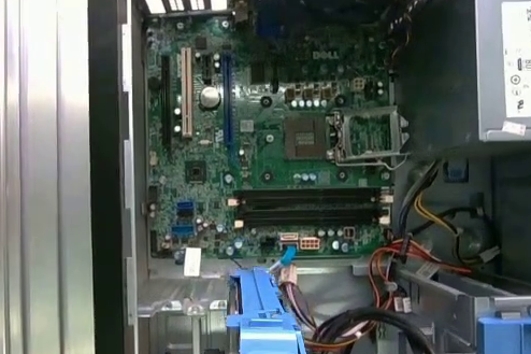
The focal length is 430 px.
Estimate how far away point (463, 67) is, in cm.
30.1
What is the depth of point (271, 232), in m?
0.424
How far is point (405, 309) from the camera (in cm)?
38.4
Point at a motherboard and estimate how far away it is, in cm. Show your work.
Position in the image: (276, 135)
Edge pixels: (148, 137), (402, 137)
Apparent size = 402 - 148 = 254 px
True size: about 24.6 cm
Distance from the camera = focal length * true size / apparent size = 430 * 24.6 / 254 = 41.6 cm
